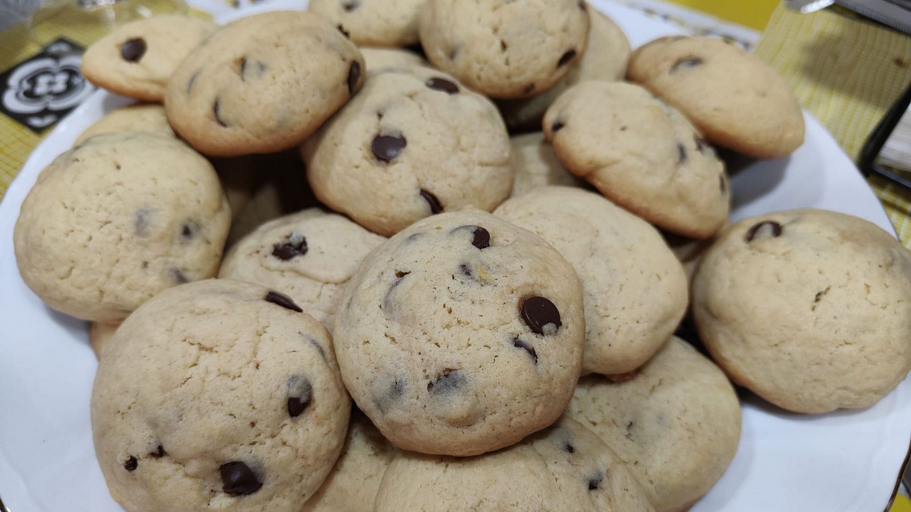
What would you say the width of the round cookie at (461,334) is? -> 2.2 in
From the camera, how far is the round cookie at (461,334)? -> 6.2 in
